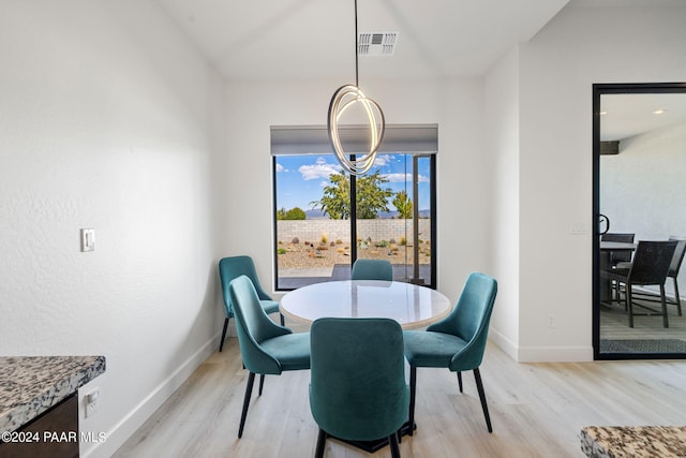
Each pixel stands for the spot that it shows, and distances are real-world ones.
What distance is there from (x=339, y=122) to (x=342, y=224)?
116 cm

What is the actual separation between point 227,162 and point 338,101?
6.32ft

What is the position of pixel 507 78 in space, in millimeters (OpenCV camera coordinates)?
(1550, -1413, 2963)

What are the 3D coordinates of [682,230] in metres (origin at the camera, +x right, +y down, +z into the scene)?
(2.96, 0.01, 2.74)

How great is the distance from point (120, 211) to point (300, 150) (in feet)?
6.61

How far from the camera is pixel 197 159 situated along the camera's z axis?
2.83m

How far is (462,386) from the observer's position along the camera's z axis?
7.72 ft

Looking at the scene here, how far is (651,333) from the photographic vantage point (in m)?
2.84

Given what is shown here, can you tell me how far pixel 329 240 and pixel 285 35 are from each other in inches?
83.4

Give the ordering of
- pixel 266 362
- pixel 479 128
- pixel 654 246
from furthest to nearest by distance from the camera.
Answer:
pixel 479 128, pixel 654 246, pixel 266 362

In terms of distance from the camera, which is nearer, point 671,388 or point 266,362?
point 266,362

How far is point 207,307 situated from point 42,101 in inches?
82.2

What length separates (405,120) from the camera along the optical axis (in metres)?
3.48

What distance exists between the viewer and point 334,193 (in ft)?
12.3

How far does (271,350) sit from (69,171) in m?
1.40

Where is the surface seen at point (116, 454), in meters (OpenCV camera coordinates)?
(-1.24, 1.23, 1.73)

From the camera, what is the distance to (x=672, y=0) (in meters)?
2.60

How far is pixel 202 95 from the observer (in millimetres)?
2908

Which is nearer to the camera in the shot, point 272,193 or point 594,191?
point 594,191

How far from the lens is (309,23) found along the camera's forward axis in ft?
8.11

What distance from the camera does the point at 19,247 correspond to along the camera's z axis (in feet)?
4.16

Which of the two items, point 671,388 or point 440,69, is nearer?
point 671,388

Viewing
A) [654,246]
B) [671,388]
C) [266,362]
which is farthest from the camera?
[654,246]
